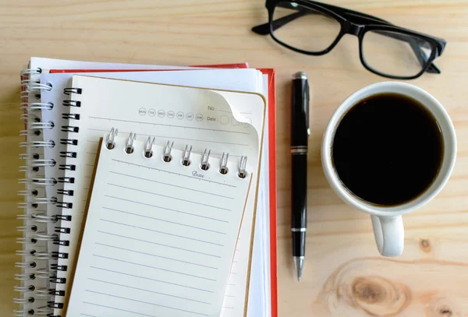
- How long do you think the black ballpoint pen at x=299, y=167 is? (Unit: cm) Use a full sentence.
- The actual length of the black ballpoint pen at x=299, y=167 is close to 14.3 centimetres.
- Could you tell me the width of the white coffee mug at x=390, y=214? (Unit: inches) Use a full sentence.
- The white coffee mug at x=390, y=214 is roughly 3.2 inches across.
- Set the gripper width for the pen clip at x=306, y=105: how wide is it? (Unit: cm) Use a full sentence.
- In reality, the pen clip at x=306, y=105 is 0.4 centimetres wide.
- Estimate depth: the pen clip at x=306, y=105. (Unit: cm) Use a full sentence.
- The pen clip at x=306, y=105 sits 45.0 centimetres from the camera.
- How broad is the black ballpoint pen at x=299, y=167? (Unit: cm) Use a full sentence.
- The black ballpoint pen at x=299, y=167 measures 1.1 centimetres across.
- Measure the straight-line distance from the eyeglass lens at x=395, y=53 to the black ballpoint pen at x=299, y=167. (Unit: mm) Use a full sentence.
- A string stretched from the eyeglass lens at x=395, y=53 to the black ballpoint pen at x=299, y=167 would measure 107 millimetres.
